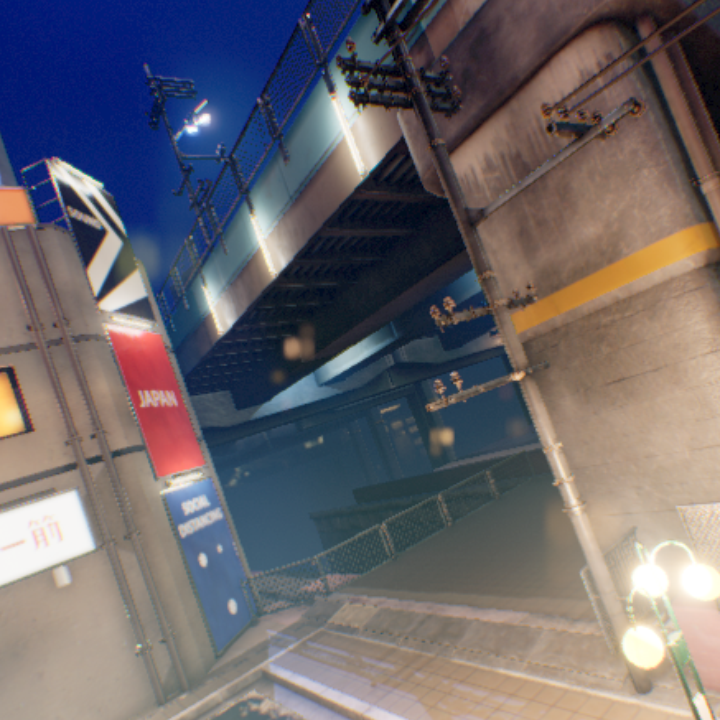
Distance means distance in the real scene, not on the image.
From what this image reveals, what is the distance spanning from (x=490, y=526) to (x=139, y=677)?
9.93 meters

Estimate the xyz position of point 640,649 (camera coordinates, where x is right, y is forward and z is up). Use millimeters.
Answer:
(2116, 3735, -2193)

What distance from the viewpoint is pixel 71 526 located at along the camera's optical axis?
11785 millimetres

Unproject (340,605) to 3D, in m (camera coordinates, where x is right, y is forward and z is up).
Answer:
(-0.49, 13.10, -6.33)

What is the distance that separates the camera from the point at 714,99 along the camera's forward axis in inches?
328

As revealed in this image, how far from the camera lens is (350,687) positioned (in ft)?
29.2

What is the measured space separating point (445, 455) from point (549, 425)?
51.6m

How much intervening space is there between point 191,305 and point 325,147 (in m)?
11.2

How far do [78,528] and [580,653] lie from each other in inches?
417

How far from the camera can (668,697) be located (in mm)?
5697

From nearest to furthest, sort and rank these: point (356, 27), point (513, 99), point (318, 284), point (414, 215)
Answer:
point (513, 99), point (356, 27), point (414, 215), point (318, 284)

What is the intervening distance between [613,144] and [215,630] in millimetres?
13538

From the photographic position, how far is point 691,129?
653 cm

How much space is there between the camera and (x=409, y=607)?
11.0 meters

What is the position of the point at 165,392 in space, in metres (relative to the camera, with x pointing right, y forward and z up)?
(-5.63, 15.58, -1.03)

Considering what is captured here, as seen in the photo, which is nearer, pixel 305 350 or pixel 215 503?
pixel 215 503

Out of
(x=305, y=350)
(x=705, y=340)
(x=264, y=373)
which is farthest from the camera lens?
(x=264, y=373)

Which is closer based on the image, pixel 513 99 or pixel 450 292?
pixel 513 99

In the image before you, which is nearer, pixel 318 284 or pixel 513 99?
pixel 513 99

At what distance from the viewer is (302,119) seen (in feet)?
43.3

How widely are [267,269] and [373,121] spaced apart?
617 centimetres

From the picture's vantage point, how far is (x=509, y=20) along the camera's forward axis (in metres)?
7.55

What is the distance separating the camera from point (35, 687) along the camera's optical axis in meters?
10.7
